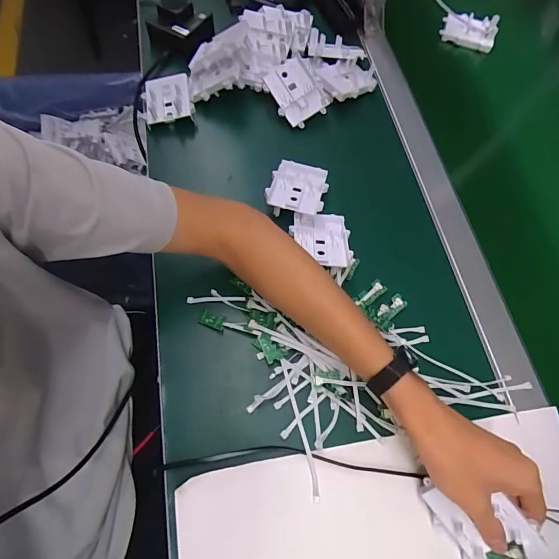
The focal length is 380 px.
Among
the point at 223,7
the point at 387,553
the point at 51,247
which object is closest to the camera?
the point at 51,247

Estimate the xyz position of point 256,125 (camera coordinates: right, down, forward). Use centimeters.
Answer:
(-3.1, -21.2, 52.5)

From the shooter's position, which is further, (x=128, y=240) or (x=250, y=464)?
(x=250, y=464)

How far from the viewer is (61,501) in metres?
0.404

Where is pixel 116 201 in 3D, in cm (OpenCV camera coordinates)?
(-12.5, -6.0, 29.2)

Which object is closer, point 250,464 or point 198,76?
point 250,464

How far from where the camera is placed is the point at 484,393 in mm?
398

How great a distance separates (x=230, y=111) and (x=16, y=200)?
0.349m

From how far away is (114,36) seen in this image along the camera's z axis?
126.2cm

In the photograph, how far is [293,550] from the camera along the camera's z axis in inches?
13.18

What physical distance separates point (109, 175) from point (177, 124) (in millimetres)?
249

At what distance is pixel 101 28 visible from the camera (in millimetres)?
1301

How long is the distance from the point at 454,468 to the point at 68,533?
39.0 centimetres

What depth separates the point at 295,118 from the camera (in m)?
0.517

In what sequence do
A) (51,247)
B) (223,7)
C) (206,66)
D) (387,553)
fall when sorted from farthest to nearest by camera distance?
(223,7)
(206,66)
(387,553)
(51,247)

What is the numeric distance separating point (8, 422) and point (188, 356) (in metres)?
0.171

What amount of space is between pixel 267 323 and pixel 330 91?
336 millimetres

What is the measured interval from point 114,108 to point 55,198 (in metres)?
0.624

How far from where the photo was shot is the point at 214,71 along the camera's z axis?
1.709 feet

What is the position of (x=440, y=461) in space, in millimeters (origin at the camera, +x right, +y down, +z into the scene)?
(127, 144, 303)

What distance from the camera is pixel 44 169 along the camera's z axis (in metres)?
0.262

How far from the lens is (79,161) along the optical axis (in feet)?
0.940

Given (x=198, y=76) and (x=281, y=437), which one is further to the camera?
(x=198, y=76)
